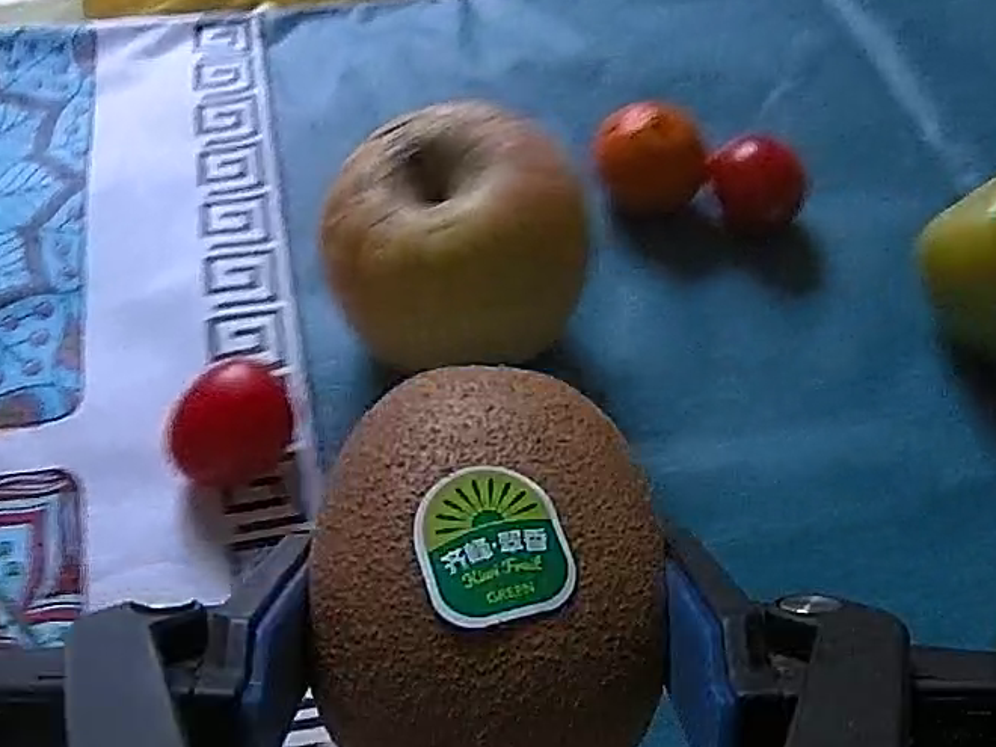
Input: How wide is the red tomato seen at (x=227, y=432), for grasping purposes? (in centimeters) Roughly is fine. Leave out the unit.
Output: 3
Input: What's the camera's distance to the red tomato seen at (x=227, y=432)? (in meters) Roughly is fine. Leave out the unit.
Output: 0.27
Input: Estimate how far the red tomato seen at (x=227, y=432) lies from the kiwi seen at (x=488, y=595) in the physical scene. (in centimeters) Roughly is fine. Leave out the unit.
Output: 16
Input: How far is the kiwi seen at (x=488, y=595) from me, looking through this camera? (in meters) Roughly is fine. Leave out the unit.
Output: 0.12
